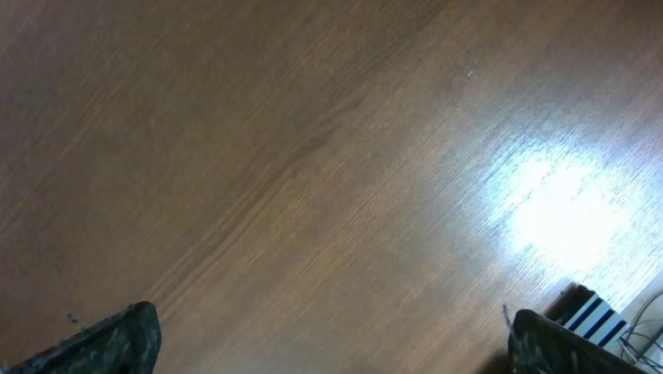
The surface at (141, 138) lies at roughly 36 centimetres from the camera.
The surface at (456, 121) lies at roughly 37 centimetres from the camera.
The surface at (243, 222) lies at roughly 37 centimetres from the camera.
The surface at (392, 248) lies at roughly 39 centimetres from the camera.
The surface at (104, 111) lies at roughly 35 centimetres from the camera.
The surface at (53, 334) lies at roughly 38 centimetres from the camera.
